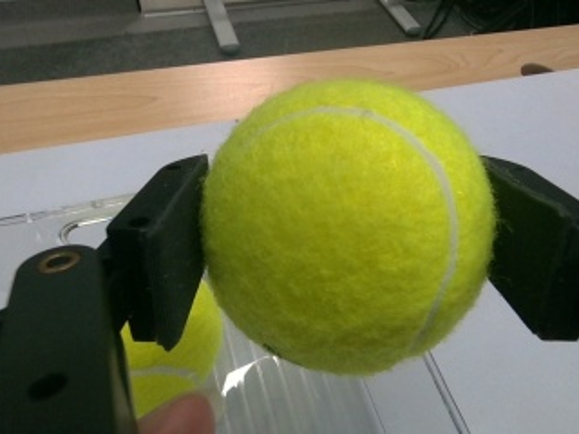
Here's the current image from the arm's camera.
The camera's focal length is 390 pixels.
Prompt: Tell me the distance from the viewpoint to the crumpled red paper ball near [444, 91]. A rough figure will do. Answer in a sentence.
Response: I don't see any crumpled red paper ball in this image.

Prompt: Say the depth of the spot at [312, 154]. A rough figure will do. Tell me briefly.
Response: Approximately 3 inches.

Prompt: At which pixel can you see the tray, and how far away, in inches?
Response: [13, 248], 7 inches

Prompt: Estimate, in the real 3D scene, the distance from the spot at [413, 407] to the ball near [342, 225]. A rough figure will do. Answer in a sentence.
Response: It's about 6 inches.

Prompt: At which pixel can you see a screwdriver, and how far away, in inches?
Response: I can't find the screwdriver in this picture.

Prompt: what is distance of the spot at [393, 270] to the camera
A rough figure will do. Tell me briefly.
Response: 3 inches or so.

